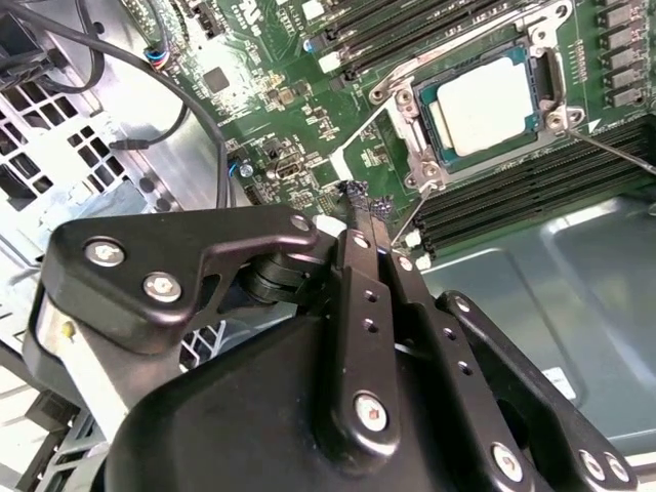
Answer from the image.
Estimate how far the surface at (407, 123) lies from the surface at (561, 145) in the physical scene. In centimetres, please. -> Approx. 9.2 cm.
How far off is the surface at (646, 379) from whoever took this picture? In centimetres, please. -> Approx. 16.7 cm.
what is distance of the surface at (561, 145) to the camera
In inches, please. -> Approx. 9.1 in.
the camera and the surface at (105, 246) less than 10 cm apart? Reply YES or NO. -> YES.
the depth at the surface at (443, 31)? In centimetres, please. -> Approx. 19.7 cm.
